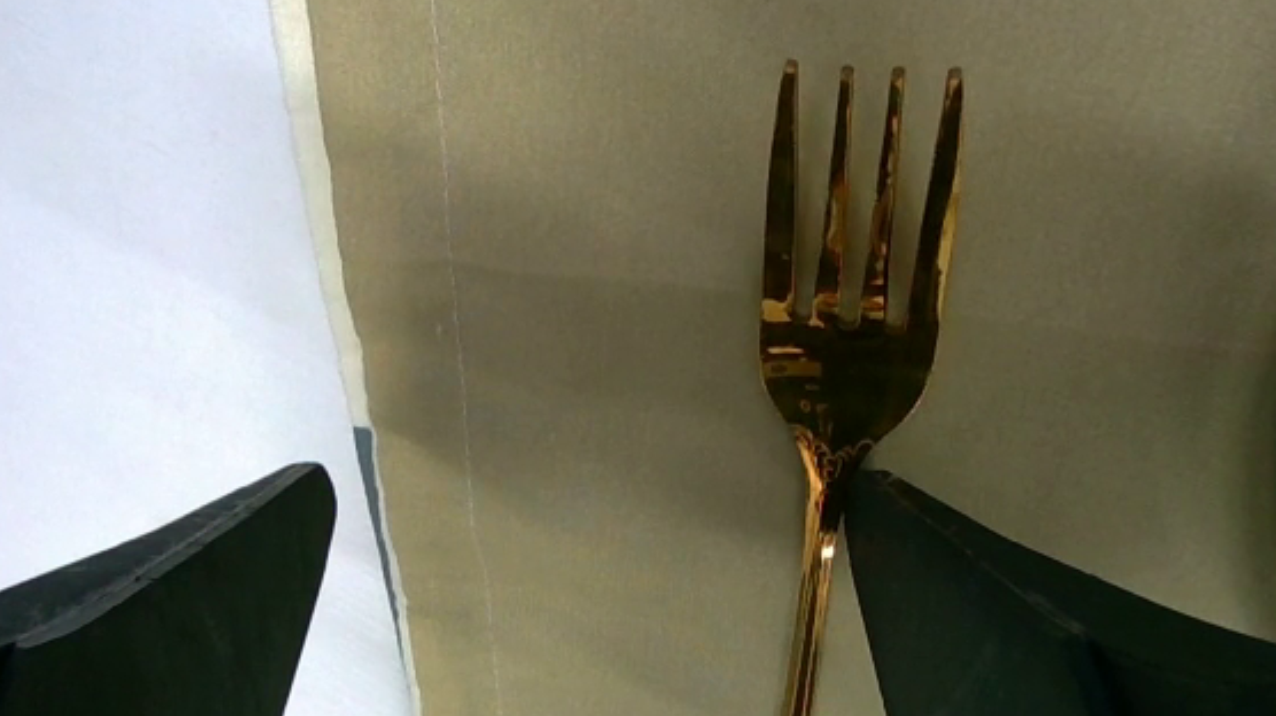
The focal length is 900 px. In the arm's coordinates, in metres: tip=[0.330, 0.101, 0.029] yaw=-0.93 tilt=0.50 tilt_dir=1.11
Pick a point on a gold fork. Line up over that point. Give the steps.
Gold fork: pixel (847, 372)
Going straight down, the gripper lands at: (603, 457)
Offset right in the image ~ 0.040 m
Offset up in the image ~ 0.023 m
Image right, in the arm's axes = (cos(yaw), sin(yaw)) = (cos(-0.93), sin(-0.93)) = (0.598, -0.802)
Image up, in the arm's axes = (-sin(yaw), cos(yaw)) = (0.802, 0.598)
Move = offset right * image right + offset up * image up = 0.040 * (0.598, -0.802) + 0.023 * (0.802, 0.598) = (0.042, -0.018) m
New position = tip + move = (0.330, 0.101) + (0.042, -0.018) = (0.372, 0.083) m
Distance to move = sqrt(0.042**2 + (-0.018)**2) = 0.046 m
Lined up to begin with (within 0.02 m)? 0.046 >= 0.02, so no
